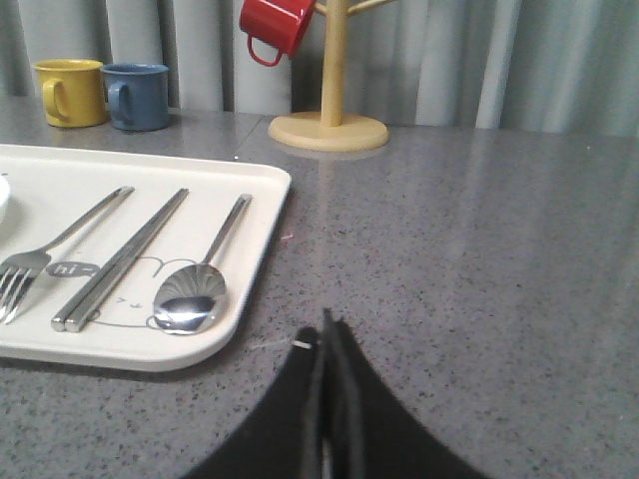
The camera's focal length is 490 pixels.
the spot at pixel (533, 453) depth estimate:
19.6 cm
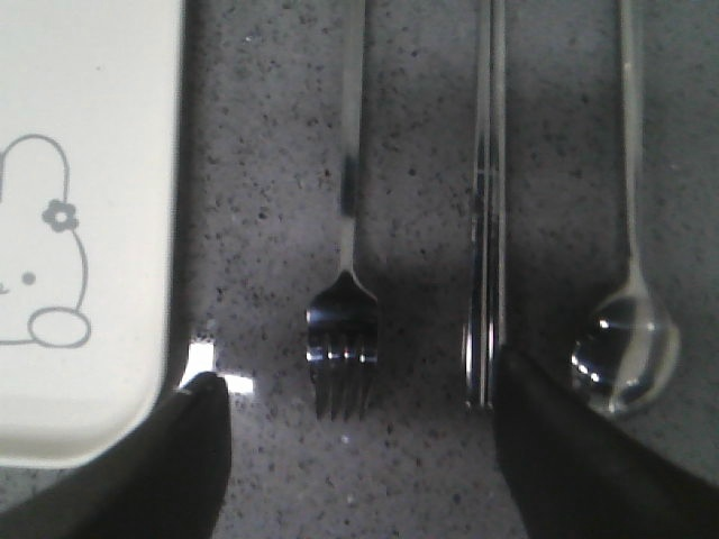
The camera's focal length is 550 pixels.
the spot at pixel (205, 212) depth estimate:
19.4 cm
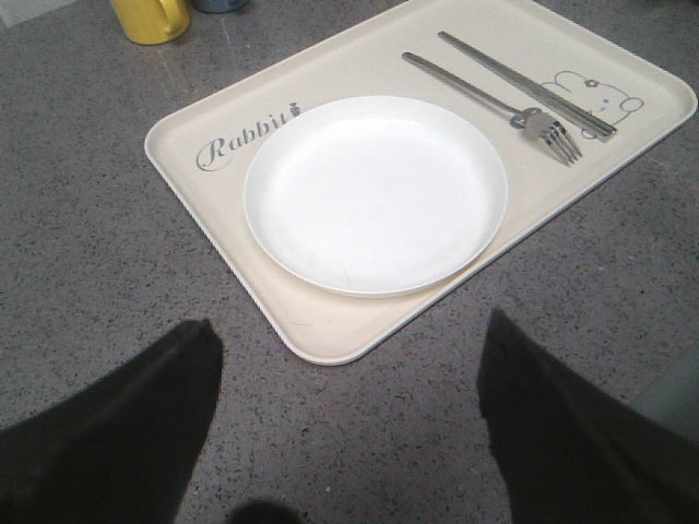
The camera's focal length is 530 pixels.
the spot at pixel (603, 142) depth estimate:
41.0 cm
